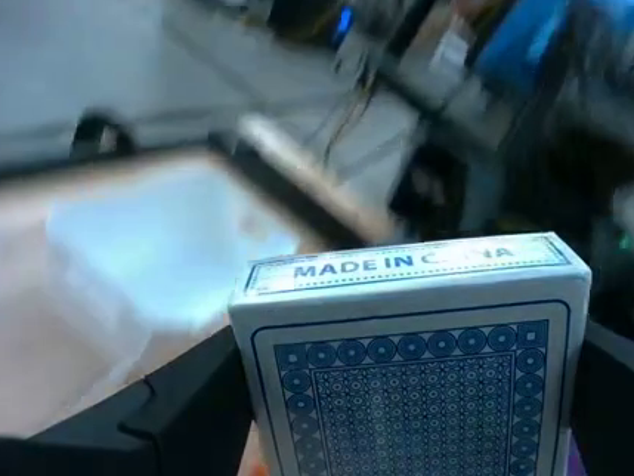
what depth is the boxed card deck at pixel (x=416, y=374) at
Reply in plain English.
It's roughly 86 millimeters from the lens.
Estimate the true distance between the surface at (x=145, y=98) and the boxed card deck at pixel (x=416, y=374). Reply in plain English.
Somewhere around 2706 millimeters.
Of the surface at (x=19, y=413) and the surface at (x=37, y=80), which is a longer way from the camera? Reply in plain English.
The farther one is the surface at (x=37, y=80).
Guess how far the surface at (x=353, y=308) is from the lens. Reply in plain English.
82 millimeters.
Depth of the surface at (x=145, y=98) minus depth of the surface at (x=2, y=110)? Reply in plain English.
Around 555 millimeters deeper.
